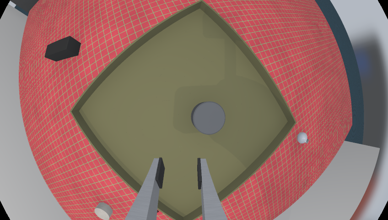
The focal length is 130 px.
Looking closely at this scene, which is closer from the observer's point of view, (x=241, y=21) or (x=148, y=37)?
(x=148, y=37)

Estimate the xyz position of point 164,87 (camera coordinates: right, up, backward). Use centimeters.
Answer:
(-4.5, 3.5, -20.3)

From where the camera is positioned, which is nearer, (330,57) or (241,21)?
(241,21)

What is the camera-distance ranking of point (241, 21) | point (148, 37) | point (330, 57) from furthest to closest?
point (330, 57) → point (241, 21) → point (148, 37)

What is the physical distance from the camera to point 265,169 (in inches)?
9.34

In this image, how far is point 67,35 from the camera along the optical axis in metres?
0.170

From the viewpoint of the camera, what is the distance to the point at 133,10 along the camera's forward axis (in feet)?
0.628

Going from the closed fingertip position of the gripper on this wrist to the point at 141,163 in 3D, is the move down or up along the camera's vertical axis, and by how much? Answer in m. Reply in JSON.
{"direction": "down", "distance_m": 0.045}

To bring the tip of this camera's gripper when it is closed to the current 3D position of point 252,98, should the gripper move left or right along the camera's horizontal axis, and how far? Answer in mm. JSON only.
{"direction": "right", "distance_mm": 116}

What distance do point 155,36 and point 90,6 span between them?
0.211 m

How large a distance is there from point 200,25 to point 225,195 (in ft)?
1.019

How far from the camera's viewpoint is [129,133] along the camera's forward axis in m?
0.198

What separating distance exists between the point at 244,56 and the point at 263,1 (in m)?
0.198

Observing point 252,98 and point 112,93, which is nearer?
point 112,93

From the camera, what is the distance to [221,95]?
216 mm

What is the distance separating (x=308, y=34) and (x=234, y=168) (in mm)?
432

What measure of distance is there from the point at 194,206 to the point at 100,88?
281mm

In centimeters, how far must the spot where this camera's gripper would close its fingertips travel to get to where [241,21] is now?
27.8

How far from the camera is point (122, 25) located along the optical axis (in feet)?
0.625

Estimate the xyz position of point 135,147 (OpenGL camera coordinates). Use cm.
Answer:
(-9.5, -6.2, -20.0)

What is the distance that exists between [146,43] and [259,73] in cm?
20.9

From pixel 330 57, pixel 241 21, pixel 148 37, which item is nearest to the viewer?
pixel 148 37

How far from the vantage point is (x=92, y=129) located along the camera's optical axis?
187 mm

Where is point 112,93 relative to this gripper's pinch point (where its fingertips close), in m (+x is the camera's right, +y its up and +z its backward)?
(-0.123, 0.073, -0.085)

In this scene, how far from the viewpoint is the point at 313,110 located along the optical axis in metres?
0.255

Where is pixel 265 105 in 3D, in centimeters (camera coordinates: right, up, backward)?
(13.5, 0.9, -22.8)

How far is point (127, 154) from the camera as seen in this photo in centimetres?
19.8
